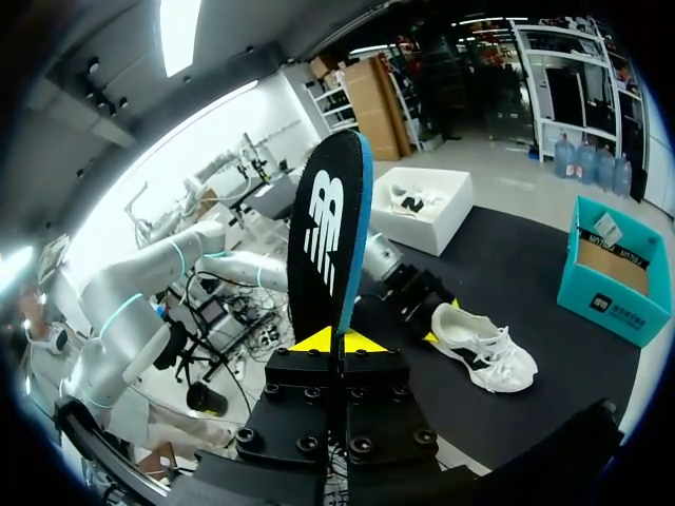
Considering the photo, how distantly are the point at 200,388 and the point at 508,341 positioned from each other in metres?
1.926

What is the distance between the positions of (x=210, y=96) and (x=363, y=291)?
4.846m

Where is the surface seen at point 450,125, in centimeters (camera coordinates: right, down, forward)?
(223.0, -244.6, 356.3)

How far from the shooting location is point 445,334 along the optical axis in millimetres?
413

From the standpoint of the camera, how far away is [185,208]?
130.1 centimetres

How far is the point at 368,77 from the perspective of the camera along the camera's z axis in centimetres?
263.8

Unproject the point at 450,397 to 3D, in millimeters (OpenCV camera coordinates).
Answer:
(240, 321, 355)

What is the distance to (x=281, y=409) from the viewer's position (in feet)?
0.199

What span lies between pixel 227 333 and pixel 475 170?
3.191m

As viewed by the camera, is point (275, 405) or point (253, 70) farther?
point (253, 70)

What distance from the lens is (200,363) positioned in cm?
179.4

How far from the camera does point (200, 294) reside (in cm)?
176.9

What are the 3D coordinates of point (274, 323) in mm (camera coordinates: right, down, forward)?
(-567, 657, 1836)

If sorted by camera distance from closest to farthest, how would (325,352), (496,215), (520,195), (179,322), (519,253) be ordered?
(325,352), (519,253), (496,215), (520,195), (179,322)

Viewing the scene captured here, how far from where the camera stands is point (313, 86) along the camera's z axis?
4.270 meters

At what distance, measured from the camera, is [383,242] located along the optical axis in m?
0.499

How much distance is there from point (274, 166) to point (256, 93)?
2.121m

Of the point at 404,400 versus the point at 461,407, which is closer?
the point at 404,400

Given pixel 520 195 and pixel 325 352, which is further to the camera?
pixel 520 195

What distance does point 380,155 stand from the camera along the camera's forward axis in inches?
141.61

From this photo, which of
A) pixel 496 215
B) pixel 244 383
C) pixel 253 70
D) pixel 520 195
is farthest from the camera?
pixel 253 70

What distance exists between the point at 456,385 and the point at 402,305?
23.3 centimetres

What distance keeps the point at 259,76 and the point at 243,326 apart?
4834 millimetres
